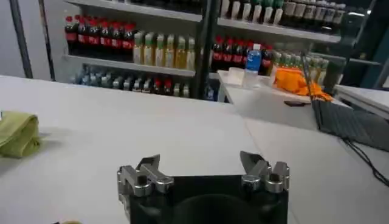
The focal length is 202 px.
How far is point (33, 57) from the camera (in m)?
1.873
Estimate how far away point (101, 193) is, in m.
0.305
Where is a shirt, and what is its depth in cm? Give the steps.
Location: (18, 134)
Edges: (20, 112), (20, 157)
Size in the image = 157 - 112 = 45 px
True size ≈ 8.1 cm
Distance from the camera = focal length × true size / size in the image = 202 × 8.1 / 45 = 36.4 cm
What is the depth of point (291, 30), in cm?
133.0
